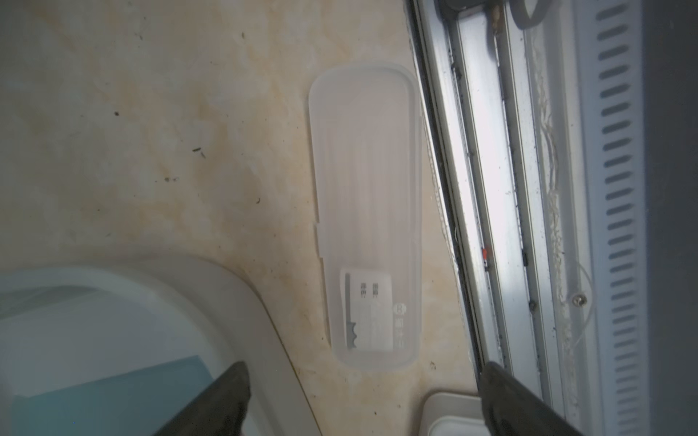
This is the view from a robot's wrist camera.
would the paper card be more than 20 millimeters across
True or false?
Answer:
true
Please, the length of the paper card?
Answer:
66 millimeters
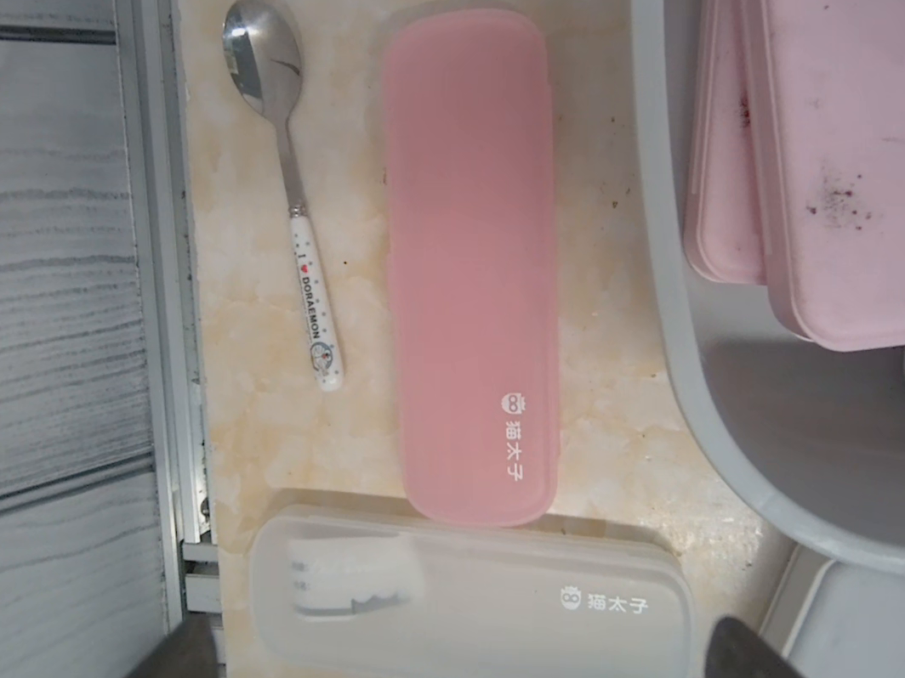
would the pink case be more than 200 millimeters across
True or false?
Answer:
false
